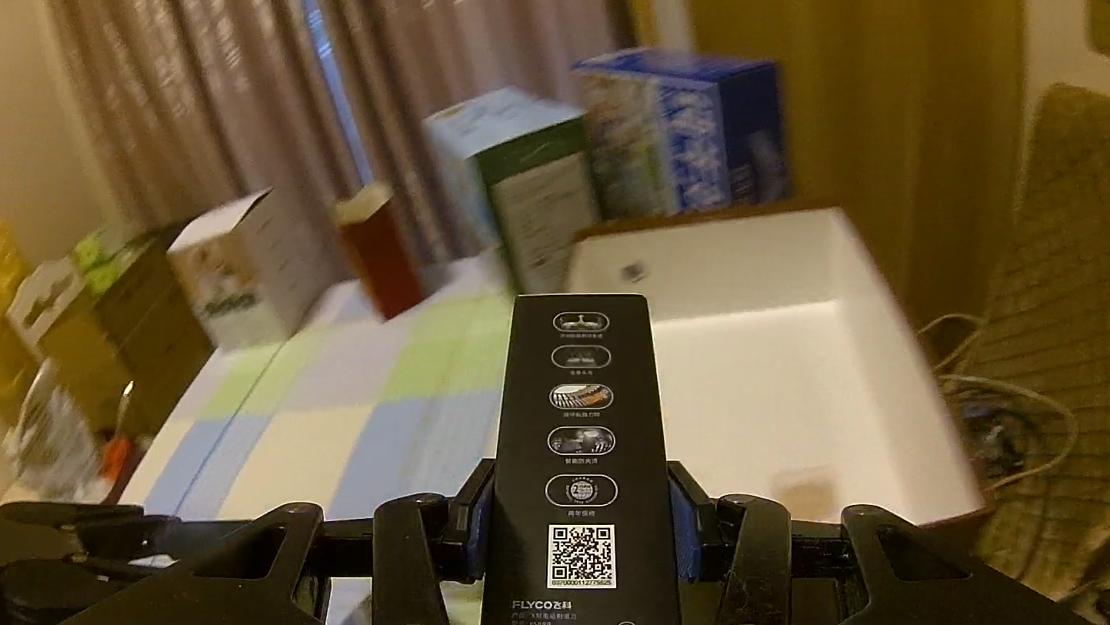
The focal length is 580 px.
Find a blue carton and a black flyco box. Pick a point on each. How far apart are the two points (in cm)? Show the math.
Blue carton: pixel (686, 130), depth ≈ 53.6 cm
Black flyco box: pixel (579, 547), depth ≈ 10.6 cm
Offset across the image ≈ 26.4 cm
Depth offset = 53.6 − 10.6 = 43.0 cm
Distance = √(offset across the image² + depth offset²) = √(26.4² + 43.0²) = 50.5 cm
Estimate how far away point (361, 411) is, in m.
0.570
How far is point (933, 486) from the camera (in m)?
0.290
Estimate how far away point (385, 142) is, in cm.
145.2
